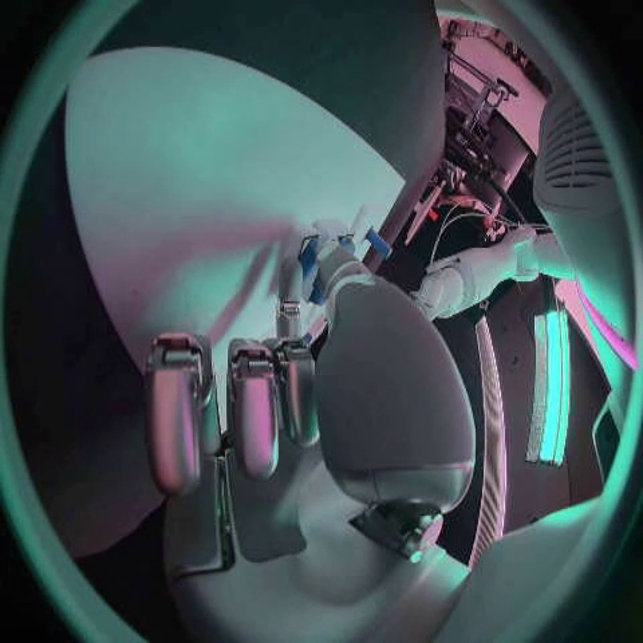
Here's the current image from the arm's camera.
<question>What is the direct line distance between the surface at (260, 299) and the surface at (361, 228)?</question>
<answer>152 mm</answer>
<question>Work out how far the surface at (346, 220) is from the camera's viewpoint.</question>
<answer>177 mm</answer>
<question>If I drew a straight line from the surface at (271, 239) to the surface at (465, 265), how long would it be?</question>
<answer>473 mm</answer>
